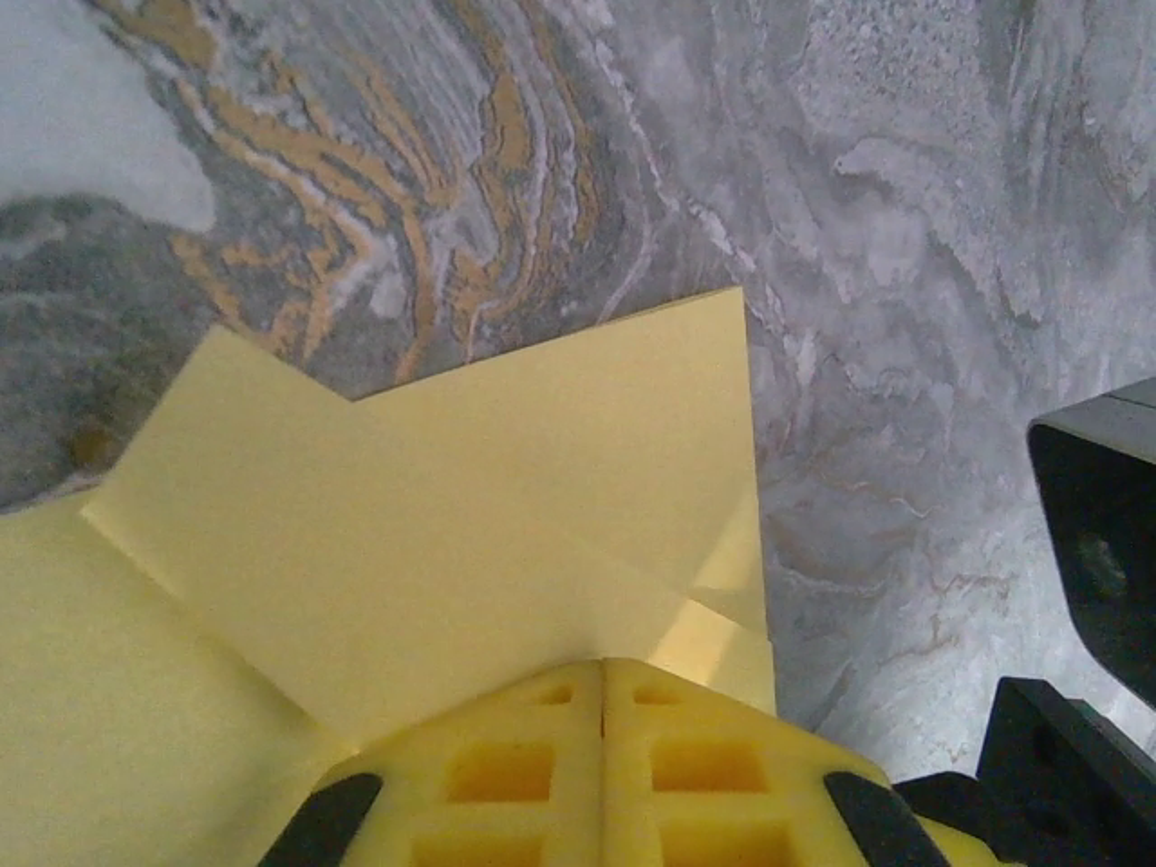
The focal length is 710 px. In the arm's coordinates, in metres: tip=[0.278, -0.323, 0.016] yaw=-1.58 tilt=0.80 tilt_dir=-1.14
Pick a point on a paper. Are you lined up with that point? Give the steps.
Paper: at (154, 750)
Going straight down, the gripper lands at: (585, 695)
Error right in the image ≈ -0.049 m
Error up in the image ≈ 0.012 m, after correcting for the viewing angle (in raw pixels, the point is below the landing spot)
Image right, in the arm's axes = (cos(yaw), sin(yaw)) = (cos(-1.58), sin(-1.58)) = (-0.009, -1.000)
Image up, in the arm's axes = (-sin(yaw), cos(yaw)) = (1.000, -0.009)
Move = error right × image right + error up × image up = -0.049 × (-0.009, -1.000) + 0.012 × (1.000, -0.009) = (0.012, 0.049) m
New position = tip + move = (0.278, -0.323) + (0.012, 0.049) = (0.290, -0.274) m
Length of the move = √(0.012² + 0.049²) = 0.050 m
Lined up (within 0.02 m)? 0.050 ≥ 0.02, so no
